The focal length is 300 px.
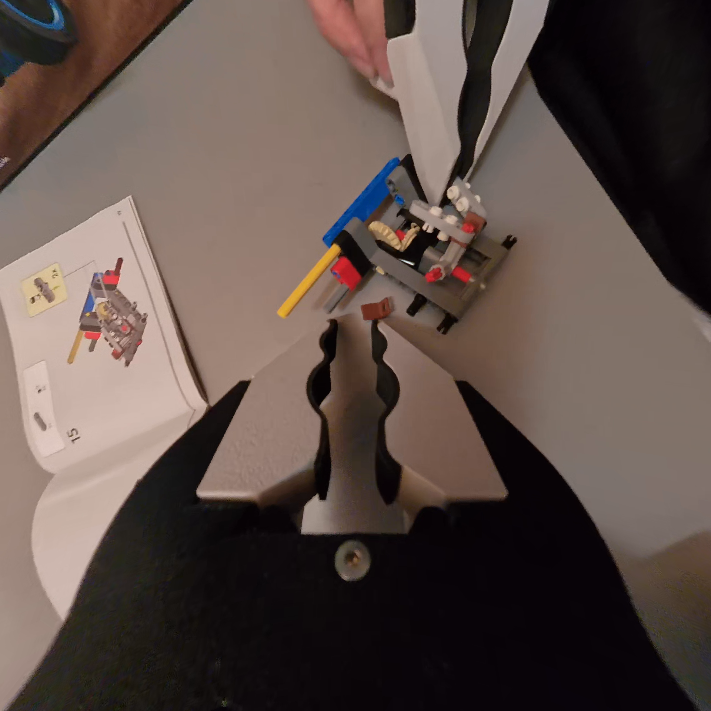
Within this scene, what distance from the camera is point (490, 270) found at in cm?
13.5

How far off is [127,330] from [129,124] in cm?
12.8

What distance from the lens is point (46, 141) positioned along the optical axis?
0.191 m

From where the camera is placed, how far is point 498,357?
145mm

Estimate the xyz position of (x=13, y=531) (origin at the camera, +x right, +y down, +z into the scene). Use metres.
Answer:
(-0.201, 0.103, 0.175)

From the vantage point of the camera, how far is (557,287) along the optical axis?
0.143 metres

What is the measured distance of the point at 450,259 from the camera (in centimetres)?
13.1

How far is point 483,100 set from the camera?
0.391ft

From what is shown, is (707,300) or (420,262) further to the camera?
(707,300)

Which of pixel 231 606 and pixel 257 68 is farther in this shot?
pixel 257 68

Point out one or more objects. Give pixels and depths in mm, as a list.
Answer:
- yellow axle (307, 283): 133 mm
- blue beam (361, 200): 139 mm
- grey table (230, 134): 174 mm
- open instruction booklet (115, 346): 171 mm

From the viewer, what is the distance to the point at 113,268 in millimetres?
177

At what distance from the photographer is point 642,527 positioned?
13.1 cm

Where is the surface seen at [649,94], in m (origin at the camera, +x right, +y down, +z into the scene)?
(0.143, -0.127, 0.145)

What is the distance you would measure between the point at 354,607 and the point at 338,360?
117 millimetres

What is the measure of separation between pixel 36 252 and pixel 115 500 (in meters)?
0.163

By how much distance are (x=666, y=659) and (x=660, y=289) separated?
159 millimetres

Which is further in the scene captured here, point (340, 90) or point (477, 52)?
point (340, 90)
